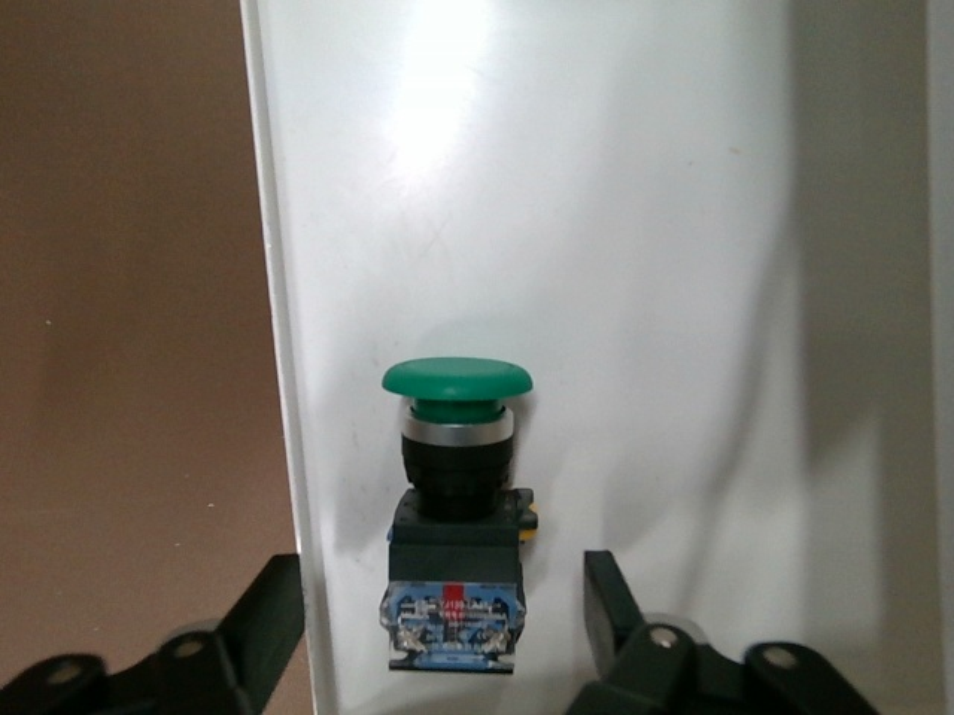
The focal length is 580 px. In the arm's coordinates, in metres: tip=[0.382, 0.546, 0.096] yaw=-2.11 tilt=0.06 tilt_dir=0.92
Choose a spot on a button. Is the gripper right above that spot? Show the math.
Button: at (455, 493)
Where the gripper would land: (442, 569)
Error right in the image ≈ 0.006 m
Error up in the image ≈ 0.028 m
Image right, in the arm's axes = (cos(yaw), sin(yaw)) = (cos(-2.11), sin(-2.11)) = (-0.513, -0.858)
Image up, in the arm's axes = (-sin(yaw), cos(yaw)) = (0.858, -0.513)
Move = error right · image right + error up · image up = 0.006 · (-0.513, -0.858) + 0.028 · (0.858, -0.513) = (0.021, -0.020) m
Target = tip + move = (0.382, 0.546) + (0.021, -0.020) = (0.403, 0.526) m
Distance to move = √(0.021² + (-0.020)²) = 0.029 m
Lined up (within 0.02 m)? 0.029 ≥ 0.02, so no
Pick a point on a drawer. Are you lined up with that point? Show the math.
Drawer: at (626, 224)
Where the gripper would land: (442, 569)
Error right in the image ≈ 0.054 m
Error up in the image ≈ 0.097 m
Image right, in the arm's axes = (cos(yaw), sin(yaw)) = (cos(-2.11), sin(-2.11)) = (-0.513, -0.858)
Image up, in the arm's axes = (-sin(yaw), cos(yaw)) = (0.858, -0.513)
Move = error right · image right + error up · image up = 0.054 · (-0.513, -0.858) + 0.097 · (0.858, -0.513) = (0.056, -0.096) m
Target = tip + move = (0.382, 0.546) + (0.056, -0.096) = (0.438, 0.450) m
Distance to move = √(0.056² + (-0.096)²) = 0.111 m
Lined up (within 0.02 m)? 0.111 ≥ 0.02, so no
